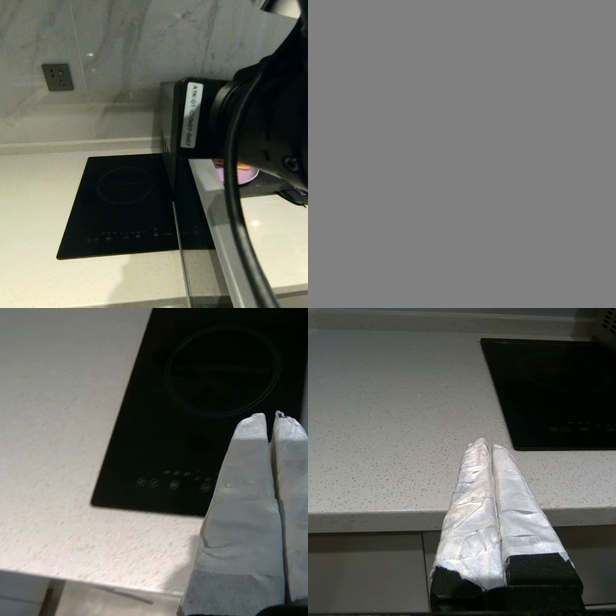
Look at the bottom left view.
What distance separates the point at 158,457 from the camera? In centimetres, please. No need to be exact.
The camera is 56 centimetres from the point at 158,457.

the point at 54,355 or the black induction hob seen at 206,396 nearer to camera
That would be the black induction hob seen at 206,396.

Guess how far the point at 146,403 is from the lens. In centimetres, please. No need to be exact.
Somewhere near 61 centimetres.

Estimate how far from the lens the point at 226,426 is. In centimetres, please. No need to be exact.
54 centimetres or so.

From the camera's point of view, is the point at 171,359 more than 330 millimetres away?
Yep

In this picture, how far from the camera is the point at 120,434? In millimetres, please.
Approximately 599 millimetres.

